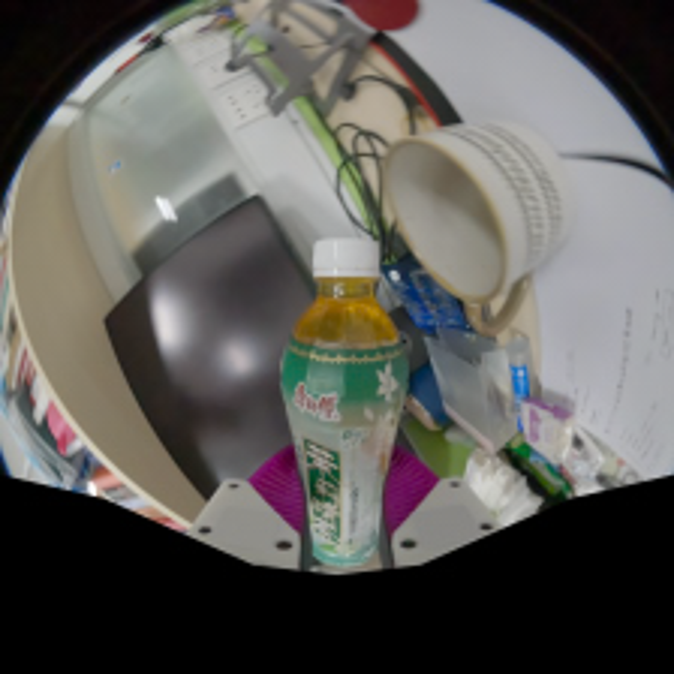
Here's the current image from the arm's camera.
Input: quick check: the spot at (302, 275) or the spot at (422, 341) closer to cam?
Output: The spot at (302, 275)
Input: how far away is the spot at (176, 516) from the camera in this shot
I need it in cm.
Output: 24.1 centimetres
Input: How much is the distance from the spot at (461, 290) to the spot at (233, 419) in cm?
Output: 30.1 centimetres
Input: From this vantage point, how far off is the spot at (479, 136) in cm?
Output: 7.2 centimetres
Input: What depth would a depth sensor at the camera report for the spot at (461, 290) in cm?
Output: 13.1 centimetres
